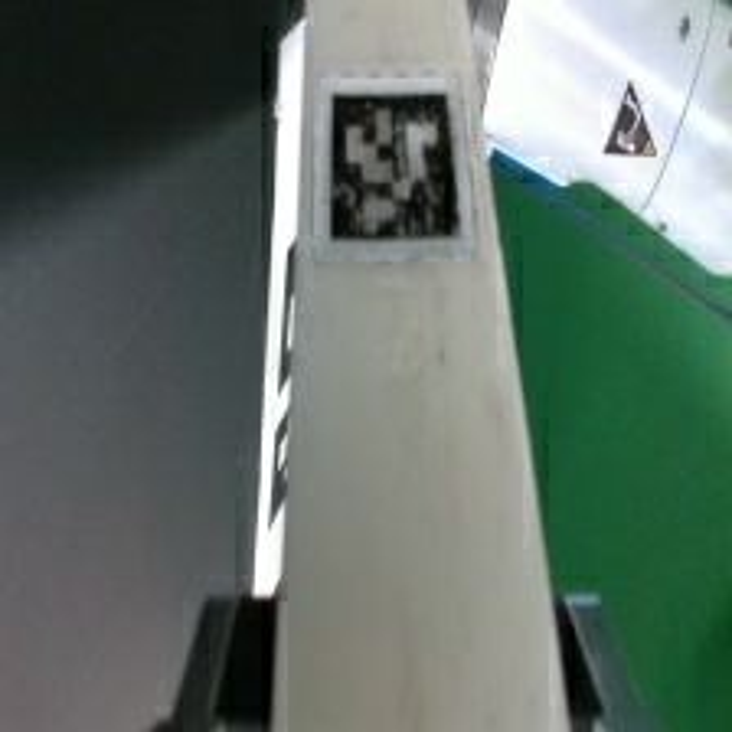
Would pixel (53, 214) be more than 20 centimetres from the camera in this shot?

No.

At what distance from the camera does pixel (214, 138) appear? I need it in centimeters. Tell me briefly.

Around 13.3 centimetres.

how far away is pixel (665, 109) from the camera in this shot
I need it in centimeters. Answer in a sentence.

I'd say 38.5 centimetres.

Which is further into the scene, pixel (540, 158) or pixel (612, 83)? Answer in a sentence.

That would be pixel (540, 158).

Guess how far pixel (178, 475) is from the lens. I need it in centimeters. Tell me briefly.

Close to 16.2 centimetres.

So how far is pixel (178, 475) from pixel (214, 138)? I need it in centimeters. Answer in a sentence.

I get 6.3 centimetres.

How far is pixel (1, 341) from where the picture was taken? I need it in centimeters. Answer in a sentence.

It's 9.0 centimetres away.

